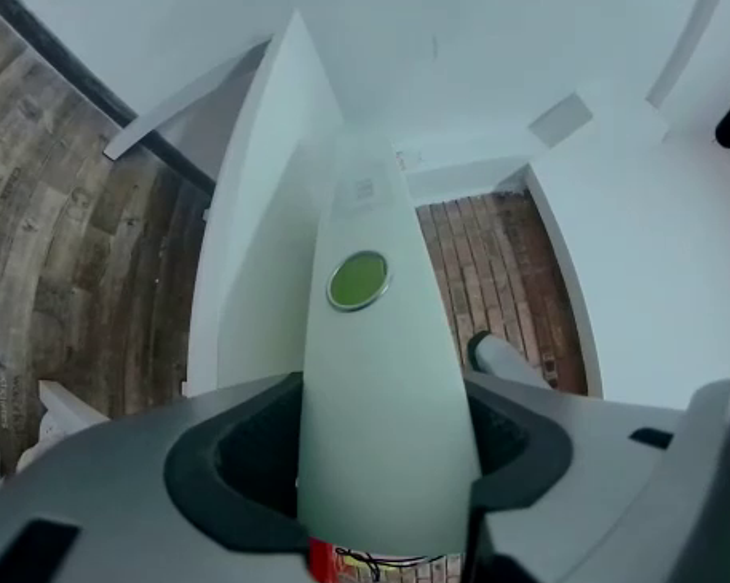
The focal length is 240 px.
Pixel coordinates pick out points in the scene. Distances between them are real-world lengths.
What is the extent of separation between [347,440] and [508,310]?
918mm

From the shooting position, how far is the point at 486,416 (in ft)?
0.21

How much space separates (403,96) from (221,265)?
797 mm

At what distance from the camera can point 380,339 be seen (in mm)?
92

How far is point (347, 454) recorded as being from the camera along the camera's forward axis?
0.07m

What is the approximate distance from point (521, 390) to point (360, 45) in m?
0.78

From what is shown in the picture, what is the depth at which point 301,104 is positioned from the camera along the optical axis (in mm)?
291

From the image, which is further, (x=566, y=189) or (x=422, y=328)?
(x=566, y=189)

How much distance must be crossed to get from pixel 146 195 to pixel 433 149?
1.09 meters

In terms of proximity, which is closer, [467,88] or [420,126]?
[467,88]

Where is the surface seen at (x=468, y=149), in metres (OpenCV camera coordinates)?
(0.393, -0.526, 0.766)

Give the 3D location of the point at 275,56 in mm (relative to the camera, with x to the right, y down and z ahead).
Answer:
(-119, -298, 215)

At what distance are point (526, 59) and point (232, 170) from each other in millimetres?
919

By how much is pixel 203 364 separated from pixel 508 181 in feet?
3.75

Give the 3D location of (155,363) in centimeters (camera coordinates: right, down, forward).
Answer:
(-70.3, 26.5, 67.0)

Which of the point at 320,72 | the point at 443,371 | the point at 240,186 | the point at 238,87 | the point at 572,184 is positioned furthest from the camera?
the point at 572,184

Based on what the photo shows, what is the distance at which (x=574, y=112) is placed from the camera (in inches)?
22.17

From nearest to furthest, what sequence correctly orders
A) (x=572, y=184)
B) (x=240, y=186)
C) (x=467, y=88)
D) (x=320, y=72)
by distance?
1. (x=240, y=186)
2. (x=320, y=72)
3. (x=467, y=88)
4. (x=572, y=184)

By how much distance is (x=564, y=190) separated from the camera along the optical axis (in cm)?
70.4

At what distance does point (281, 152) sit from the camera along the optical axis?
0.23m

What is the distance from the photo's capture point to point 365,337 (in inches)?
3.70

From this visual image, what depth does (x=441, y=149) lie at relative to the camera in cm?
78.7

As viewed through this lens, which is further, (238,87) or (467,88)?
(467,88)
